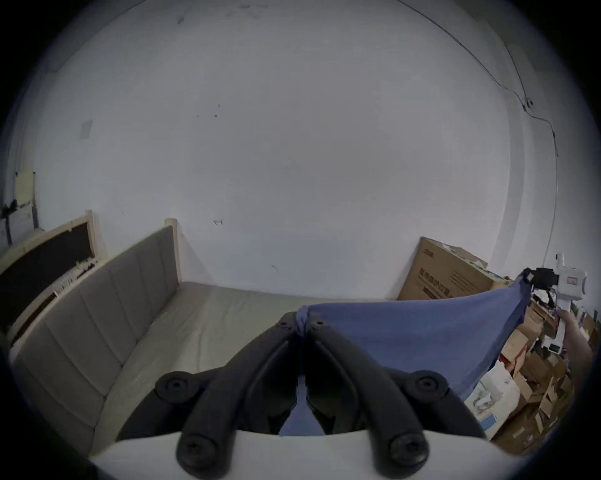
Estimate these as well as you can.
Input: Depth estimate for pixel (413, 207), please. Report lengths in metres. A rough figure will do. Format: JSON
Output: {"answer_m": 0.95}
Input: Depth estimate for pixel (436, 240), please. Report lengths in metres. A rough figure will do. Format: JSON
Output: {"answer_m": 1.06}
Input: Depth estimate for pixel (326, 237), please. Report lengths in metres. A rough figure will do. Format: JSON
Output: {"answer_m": 0.96}
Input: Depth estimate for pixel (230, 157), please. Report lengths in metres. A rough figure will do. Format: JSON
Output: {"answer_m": 0.76}
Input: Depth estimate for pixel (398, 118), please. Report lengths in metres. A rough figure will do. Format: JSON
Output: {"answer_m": 0.75}
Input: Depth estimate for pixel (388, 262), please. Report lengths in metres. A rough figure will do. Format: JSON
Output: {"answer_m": 1.06}
